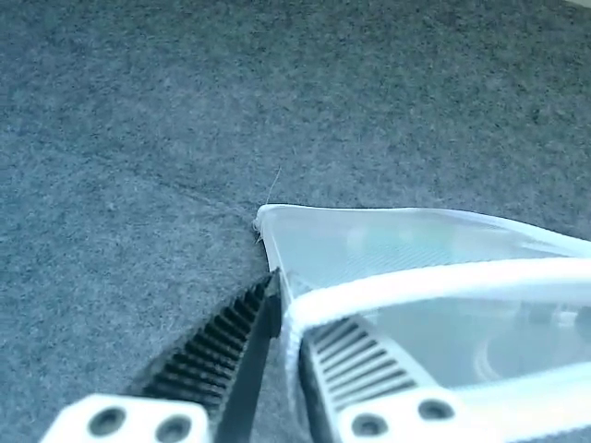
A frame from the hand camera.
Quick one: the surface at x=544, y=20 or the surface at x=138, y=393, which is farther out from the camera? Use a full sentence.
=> Of the surface at x=138, y=393 and the surface at x=544, y=20, the one sitting further away is the surface at x=544, y=20.
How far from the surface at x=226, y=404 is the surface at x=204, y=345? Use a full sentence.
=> The estimated distance from the surface at x=226, y=404 to the surface at x=204, y=345 is 20 mm.
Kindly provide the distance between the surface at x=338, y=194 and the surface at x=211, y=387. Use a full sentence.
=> In the real scene, the surface at x=338, y=194 and the surface at x=211, y=387 are separated by 235 mm, point to point.
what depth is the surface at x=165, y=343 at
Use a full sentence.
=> The distance from the camera to the surface at x=165, y=343 comes out to 273 mm.
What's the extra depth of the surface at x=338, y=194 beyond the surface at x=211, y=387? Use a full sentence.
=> From the camera, the surface at x=338, y=194 is more distant than the surface at x=211, y=387 by 223 mm.
